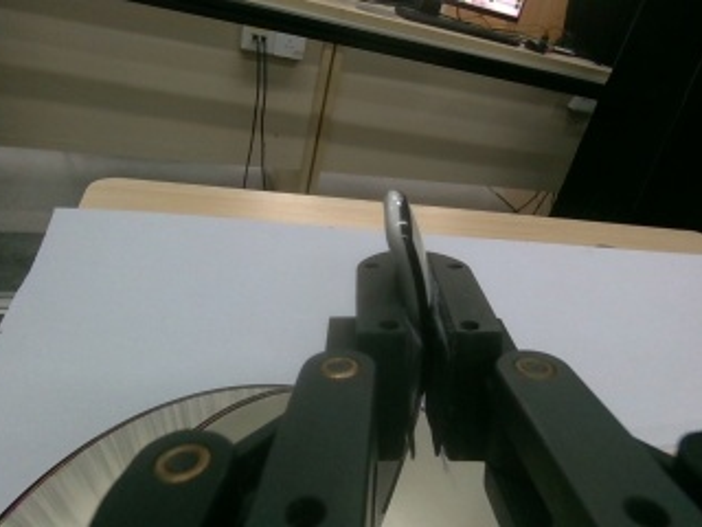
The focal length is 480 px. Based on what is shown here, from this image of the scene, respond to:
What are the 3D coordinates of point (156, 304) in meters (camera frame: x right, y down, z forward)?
(-0.112, 0.024, 0.279)

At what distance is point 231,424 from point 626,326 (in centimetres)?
34.8

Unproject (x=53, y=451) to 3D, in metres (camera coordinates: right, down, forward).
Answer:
(-0.122, 0.077, 0.197)

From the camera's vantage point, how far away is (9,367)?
226mm

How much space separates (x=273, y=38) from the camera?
122.6cm

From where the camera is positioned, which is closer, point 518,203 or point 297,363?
point 297,363

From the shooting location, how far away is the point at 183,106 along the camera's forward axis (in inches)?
49.91

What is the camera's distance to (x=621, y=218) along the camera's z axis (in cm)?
138.3

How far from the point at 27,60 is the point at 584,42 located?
5.972ft

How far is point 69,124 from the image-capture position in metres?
1.229

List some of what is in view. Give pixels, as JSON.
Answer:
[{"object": "white spoon", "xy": [402, 236]}]

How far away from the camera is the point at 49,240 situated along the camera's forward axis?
307 mm

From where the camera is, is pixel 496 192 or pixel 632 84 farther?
pixel 496 192

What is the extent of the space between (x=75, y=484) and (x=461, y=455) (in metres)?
0.141

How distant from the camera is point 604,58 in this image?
5.565 feet

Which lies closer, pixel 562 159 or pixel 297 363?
pixel 297 363

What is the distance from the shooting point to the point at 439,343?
83 millimetres

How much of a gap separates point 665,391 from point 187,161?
129.7cm
